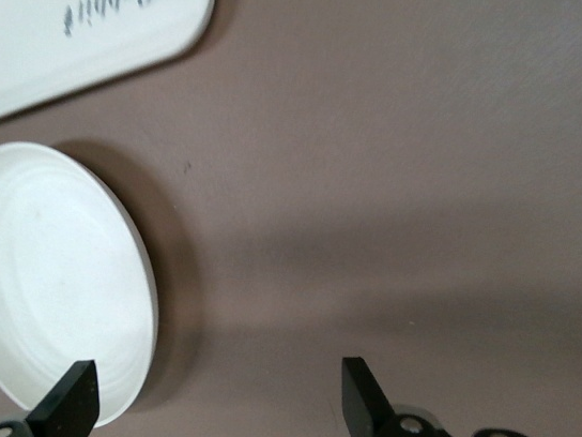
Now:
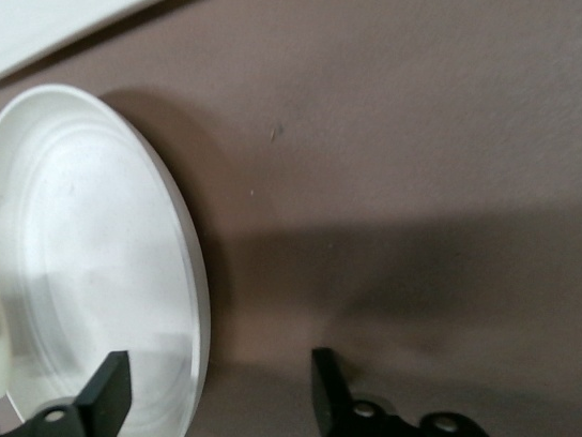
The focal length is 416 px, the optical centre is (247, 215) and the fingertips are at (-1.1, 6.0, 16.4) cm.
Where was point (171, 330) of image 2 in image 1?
[132, 314]
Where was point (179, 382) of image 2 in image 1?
[139, 346]
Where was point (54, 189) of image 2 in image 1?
[21, 216]
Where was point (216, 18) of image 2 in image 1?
[139, 94]
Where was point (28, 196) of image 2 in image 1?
out of view
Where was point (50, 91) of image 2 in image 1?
[16, 148]
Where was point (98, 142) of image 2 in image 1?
[58, 179]
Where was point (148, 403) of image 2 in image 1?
[117, 364]
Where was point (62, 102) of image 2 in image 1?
[26, 154]
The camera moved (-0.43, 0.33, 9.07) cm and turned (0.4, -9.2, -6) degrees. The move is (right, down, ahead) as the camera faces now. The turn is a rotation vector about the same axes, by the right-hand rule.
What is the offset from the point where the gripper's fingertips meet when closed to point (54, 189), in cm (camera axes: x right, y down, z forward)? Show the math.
Match in image 1: (21, 216)
Lens distortion: small
With the camera's turn undone = (21, 216) rotated by (-0.4, 9.2, 6) degrees = (102, 200)
Parallax in x = 102 - 54 = 48 px
Pixels from centre = 102 - 247 = -145 px
Depth = (focal length × move right - pixels from centre × move ahead) / parallax = (416 × (-0.43) - (-145) × 9.07) / 48 = (-178.88 - (-1315.15)) / 48 = 1136.27 / 48 = 23.7 cm
Right of the camera ≈ -11.2 cm
Down from the camera ≈ -1.6 cm
From the fingertips = (right, down, depth) - fingertips = (-11.2, -1.6, 23.7) - (-1.1, 6.0, 16.4) = (-10.1, -7.6, 7.3) cm
Between the fingers? no
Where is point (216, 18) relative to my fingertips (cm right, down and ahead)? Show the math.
Match in image 1: (139, 94)
Lens distortion: small
With the camera's turn undone = (139, 94) rotated by (-0.4, 9.2, 6) degrees = (221, 93)
Parallax in y = 93 - 18 = 75 px
Pixels from centre = 93 - 215 = -122 px
Depth = (focal length × move down - pixels from centre × move ahead) / parallax = (416 × 0.33 - (-122) × 9.07) / 75 = (137.28 - (-1106.54)) / 75 = 1243.82 / 75 = 16.6 cm
Right of the camera = (x - centre x) × depth / focal length = (216 - 247) × 16.6 / 416 = -1.2 cm
Down from the camera = (y - centre y) × depth / focal length = (18 - 215) × 16.6 / 416 = -7.9 cm
From the fingertips = (right, down, depth) - fingertips = (-1.2, -7.9, 16.6) - (-1.1, 6.0, 16.4) = (-0.1, -13.9, 0.2) cm
Between the fingers? no
